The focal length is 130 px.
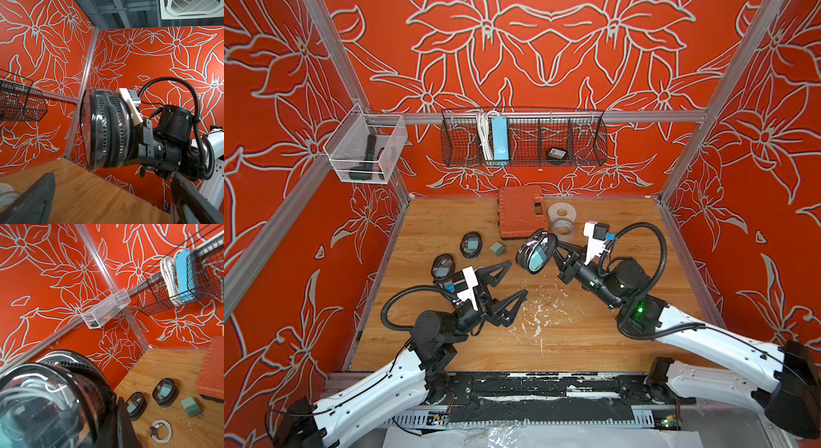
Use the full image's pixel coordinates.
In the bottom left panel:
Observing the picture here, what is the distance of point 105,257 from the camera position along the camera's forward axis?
0.741 meters

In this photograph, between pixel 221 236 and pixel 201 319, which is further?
pixel 201 319

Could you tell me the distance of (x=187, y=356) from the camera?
606 mm

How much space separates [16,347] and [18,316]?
13.0 centimetres

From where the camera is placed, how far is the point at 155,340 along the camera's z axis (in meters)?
0.839

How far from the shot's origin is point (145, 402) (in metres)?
0.524

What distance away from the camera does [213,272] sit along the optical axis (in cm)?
41.8

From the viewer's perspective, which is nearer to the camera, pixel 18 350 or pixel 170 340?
pixel 18 350

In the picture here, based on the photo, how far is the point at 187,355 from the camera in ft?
2.005

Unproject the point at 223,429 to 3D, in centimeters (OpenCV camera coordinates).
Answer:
(29.4, 22.8, 32.1)

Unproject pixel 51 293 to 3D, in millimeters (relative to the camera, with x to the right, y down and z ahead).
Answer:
(-306, -202, 649)

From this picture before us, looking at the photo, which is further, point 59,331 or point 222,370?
point 59,331

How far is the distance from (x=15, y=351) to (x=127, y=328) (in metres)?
0.633

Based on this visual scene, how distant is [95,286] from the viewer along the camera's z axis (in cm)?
77.3

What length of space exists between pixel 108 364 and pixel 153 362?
269 mm

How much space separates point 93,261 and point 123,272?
212 mm

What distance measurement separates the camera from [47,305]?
0.635 meters
